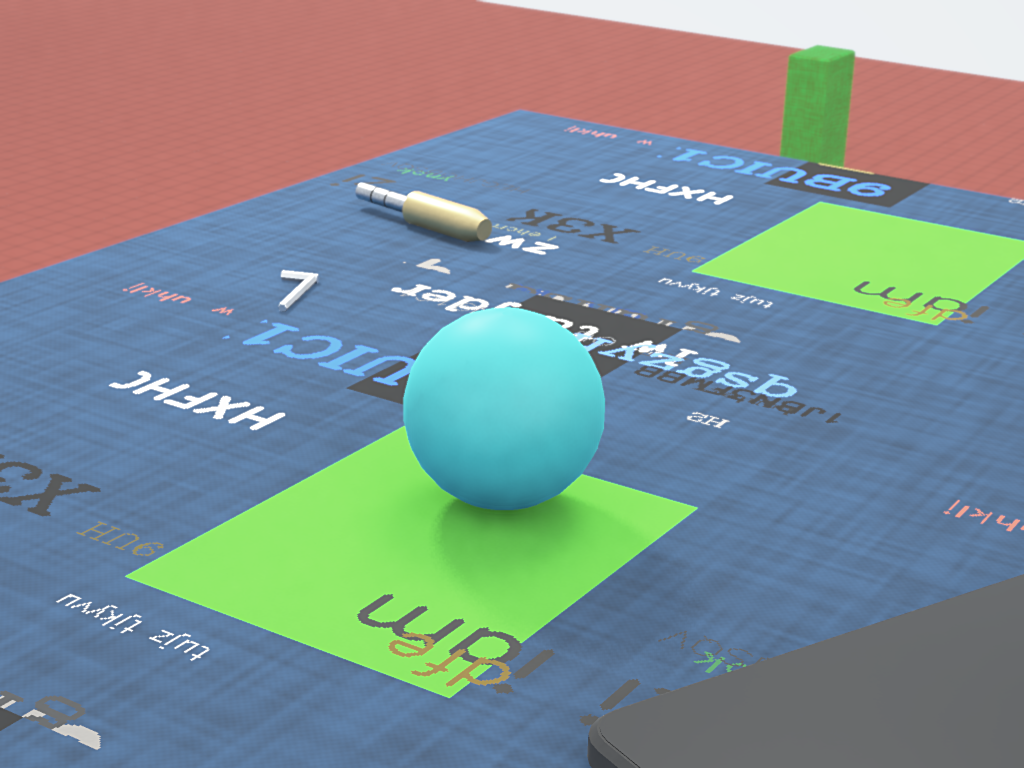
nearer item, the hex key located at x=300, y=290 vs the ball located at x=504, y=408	the ball
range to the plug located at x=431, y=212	26.2 inches
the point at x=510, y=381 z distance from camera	16.8 inches
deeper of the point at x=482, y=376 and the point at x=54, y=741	the point at x=482, y=376
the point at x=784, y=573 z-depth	16.9 inches
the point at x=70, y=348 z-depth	21.6 inches
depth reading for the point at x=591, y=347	22.3 inches
